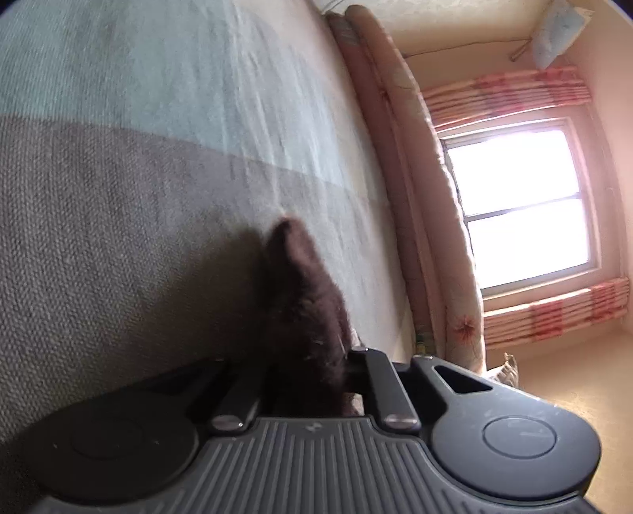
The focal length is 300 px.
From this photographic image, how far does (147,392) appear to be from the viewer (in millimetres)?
66

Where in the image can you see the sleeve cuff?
(304, 276)

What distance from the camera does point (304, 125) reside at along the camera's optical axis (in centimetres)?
26.1

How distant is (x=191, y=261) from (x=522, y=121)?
9.053 feet

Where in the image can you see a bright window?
[522, 210]

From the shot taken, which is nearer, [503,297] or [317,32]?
[317,32]

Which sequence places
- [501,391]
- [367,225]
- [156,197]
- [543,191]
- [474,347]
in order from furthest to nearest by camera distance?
1. [543,191]
2. [474,347]
3. [367,225]
4. [156,197]
5. [501,391]

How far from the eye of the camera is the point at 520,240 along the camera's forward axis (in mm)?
2082

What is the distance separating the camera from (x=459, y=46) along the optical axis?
5.672 ft

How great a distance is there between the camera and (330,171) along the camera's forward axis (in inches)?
12.21

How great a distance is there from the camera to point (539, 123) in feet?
5.671

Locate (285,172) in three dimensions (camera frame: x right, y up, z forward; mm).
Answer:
(-19, 66, 206)

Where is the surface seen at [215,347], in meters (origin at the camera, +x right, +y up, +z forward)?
(-0.040, -0.035, 0.115)

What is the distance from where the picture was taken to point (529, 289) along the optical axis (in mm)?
2065

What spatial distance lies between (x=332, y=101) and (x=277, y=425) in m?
0.454

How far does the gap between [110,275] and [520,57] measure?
3024 millimetres

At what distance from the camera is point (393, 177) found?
0.740m

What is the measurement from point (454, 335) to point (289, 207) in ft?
2.209

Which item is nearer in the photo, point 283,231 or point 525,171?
point 283,231
